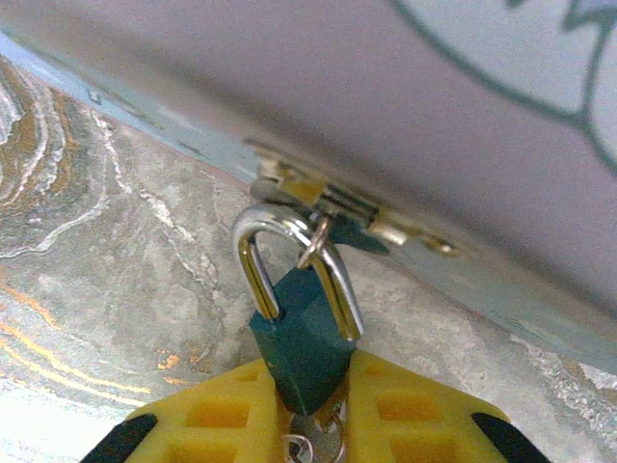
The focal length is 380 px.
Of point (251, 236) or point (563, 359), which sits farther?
point (563, 359)

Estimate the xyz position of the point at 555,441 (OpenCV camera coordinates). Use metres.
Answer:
(0.068, 0.058, 0.103)

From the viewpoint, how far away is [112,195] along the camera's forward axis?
92mm

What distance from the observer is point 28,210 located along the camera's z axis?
0.295ft

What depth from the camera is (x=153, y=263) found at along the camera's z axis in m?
0.093

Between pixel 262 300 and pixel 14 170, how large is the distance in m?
0.071

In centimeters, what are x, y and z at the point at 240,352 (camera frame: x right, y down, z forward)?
(-1.7, 3.0, 9.4)

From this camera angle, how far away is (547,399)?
0.103 m

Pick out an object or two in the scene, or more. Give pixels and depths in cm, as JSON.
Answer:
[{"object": "padlock", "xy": [299, 338], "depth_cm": 7.3}]

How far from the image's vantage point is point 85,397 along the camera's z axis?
90 millimetres

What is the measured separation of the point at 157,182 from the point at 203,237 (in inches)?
0.70

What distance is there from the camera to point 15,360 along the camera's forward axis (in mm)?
89

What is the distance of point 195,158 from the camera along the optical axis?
93 millimetres

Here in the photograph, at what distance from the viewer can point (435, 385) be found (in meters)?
0.073

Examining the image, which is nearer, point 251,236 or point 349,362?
point 251,236

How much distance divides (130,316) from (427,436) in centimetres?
7.2

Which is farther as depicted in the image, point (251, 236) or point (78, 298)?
point (78, 298)

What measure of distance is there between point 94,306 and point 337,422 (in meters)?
0.066
